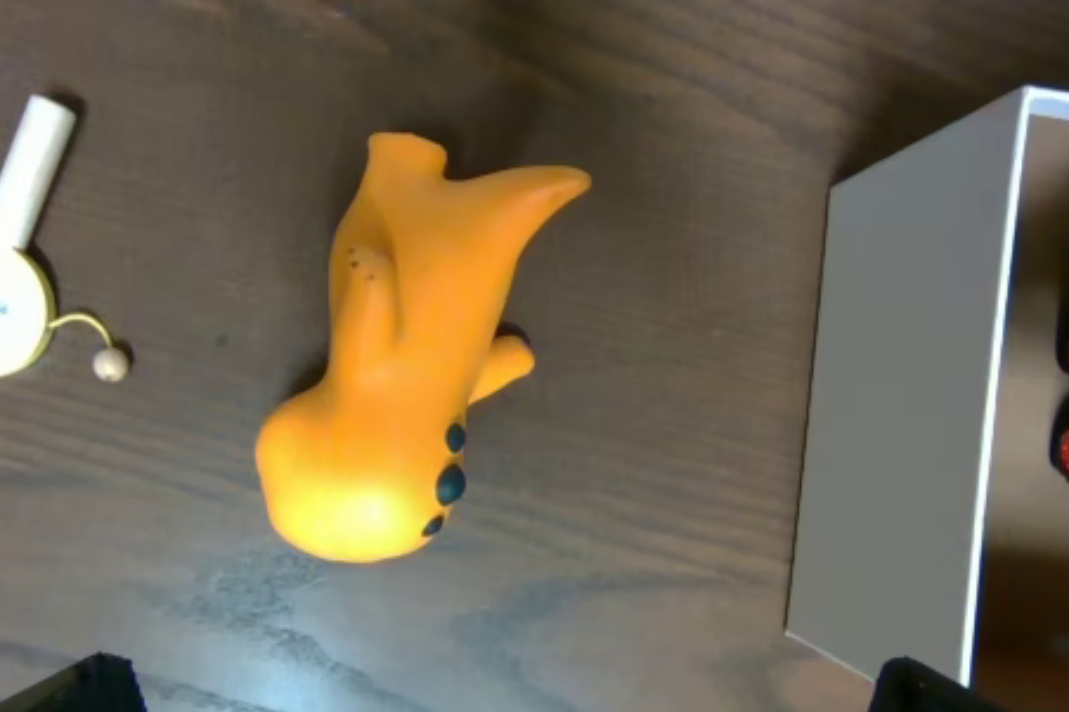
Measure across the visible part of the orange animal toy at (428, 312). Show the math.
Real size ≈ 13.0 cm
Opposite edges: (336, 560), (479, 179)
Apparent size = √((479 - 336)² + (560 - 179)²) = 407 px
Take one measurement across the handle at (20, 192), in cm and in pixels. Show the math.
Real size ≈ 5.2 cm
Opposite edges: (1, 243), (54, 103)
Apparent size = √((54 - 1)² + (243 - 103)²) = 150 px
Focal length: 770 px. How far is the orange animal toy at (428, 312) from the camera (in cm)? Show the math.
Depth = focal length · real size / apparent size = 770 · 13.0 / 407 = 24.6 cm
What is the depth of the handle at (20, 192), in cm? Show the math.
Depth = focal length · real size / apparent size = 770 · 5.2 / 150 = 26.7 cm
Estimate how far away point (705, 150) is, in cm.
31.1
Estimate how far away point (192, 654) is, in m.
0.289
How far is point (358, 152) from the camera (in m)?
0.293
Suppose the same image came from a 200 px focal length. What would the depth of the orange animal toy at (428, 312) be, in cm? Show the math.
Depth = focal length · real size / apparent size = 200 · 13.0 / 407 = 6.4 cm
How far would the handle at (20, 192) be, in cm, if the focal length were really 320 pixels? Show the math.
Depth = focal length · real size / apparent size = 320 · 5.2 / 150 = 11.1 cm
